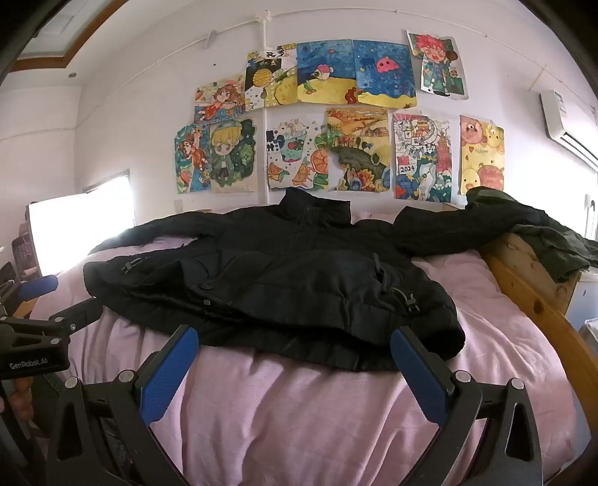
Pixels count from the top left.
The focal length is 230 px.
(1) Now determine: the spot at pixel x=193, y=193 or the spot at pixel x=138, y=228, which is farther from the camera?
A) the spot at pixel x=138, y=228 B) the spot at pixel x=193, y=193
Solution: B
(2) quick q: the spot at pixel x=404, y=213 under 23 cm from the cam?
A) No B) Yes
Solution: A
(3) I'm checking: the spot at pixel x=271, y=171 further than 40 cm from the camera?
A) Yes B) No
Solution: A
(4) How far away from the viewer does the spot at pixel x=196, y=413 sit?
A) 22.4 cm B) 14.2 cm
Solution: B
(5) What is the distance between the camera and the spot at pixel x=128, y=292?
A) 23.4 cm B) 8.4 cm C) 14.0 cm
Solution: A
